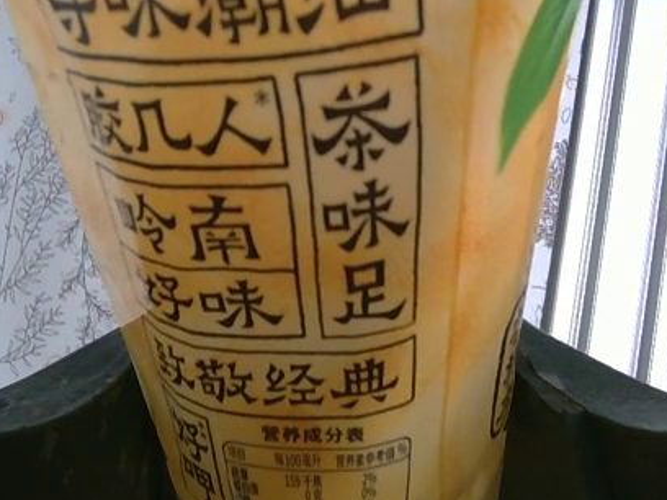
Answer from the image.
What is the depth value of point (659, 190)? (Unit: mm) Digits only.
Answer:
313
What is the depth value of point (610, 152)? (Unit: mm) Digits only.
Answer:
316
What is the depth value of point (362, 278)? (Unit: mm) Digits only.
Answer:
68
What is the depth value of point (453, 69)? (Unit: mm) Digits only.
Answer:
58
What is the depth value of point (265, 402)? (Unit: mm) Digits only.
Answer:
77
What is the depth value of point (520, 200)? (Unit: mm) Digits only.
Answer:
72
